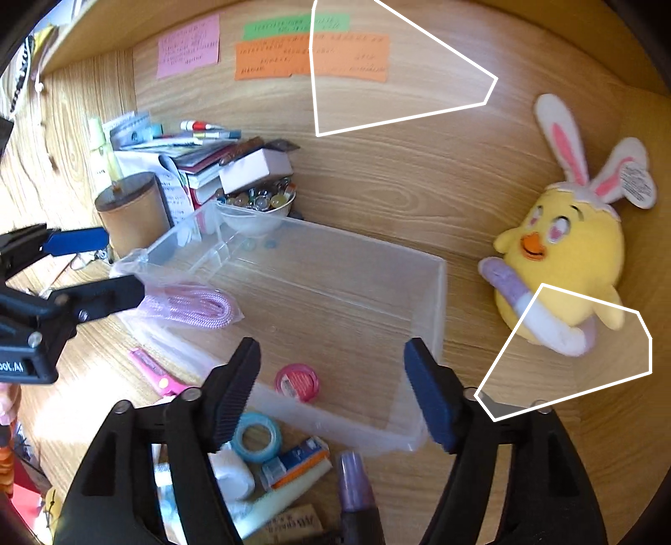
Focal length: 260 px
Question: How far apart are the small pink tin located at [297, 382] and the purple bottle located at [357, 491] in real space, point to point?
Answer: Estimated: 0.095 metres.

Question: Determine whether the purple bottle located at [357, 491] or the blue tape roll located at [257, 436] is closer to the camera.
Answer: The purple bottle, I think.

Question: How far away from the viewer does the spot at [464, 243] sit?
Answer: The depth is 0.331 metres.

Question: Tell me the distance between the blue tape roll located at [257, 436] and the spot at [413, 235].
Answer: Roughly 0.313 metres.

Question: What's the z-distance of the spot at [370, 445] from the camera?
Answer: Roughly 0.138 metres from the viewpoint.

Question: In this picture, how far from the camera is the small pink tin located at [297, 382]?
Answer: 0.188 metres from the camera.

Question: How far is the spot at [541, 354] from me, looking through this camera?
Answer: The spot at [541, 354] sits about 0.219 metres away.

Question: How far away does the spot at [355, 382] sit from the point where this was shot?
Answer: The camera is 0.207 metres from the spot at [355, 382].

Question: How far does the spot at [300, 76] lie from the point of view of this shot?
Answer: It's roughly 0.251 metres from the lens.

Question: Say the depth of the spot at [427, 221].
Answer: Maybe 0.331 metres.

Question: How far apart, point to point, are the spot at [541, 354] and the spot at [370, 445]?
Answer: It's about 0.236 metres.

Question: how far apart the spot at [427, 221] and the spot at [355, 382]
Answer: Roughly 0.235 metres in a straight line.

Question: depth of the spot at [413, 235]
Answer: Its depth is about 0.352 metres.

